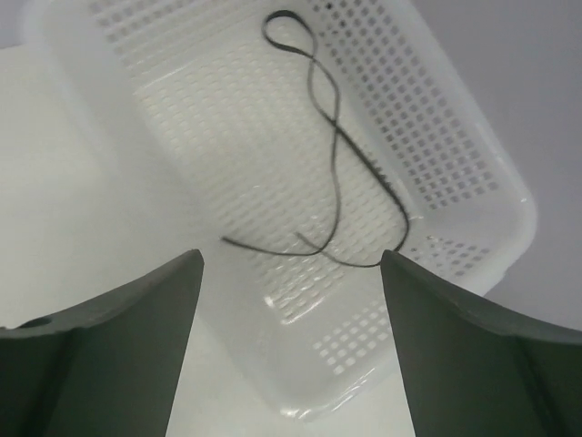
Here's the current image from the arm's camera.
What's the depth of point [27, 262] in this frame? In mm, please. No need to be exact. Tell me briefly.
Close to 333 mm.
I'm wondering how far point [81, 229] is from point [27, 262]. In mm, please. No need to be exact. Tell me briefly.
Roughly 56 mm in a straight line.
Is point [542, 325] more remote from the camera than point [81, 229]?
Nope.
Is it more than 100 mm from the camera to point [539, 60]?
Yep.
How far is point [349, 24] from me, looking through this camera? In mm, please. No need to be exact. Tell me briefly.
Roughly 362 mm from the viewpoint.
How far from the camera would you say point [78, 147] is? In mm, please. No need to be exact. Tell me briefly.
It's about 363 mm away.
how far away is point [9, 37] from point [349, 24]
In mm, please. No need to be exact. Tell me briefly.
It comes to 338 mm.
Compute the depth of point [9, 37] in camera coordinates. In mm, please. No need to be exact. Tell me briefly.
Roughly 344 mm from the viewpoint.
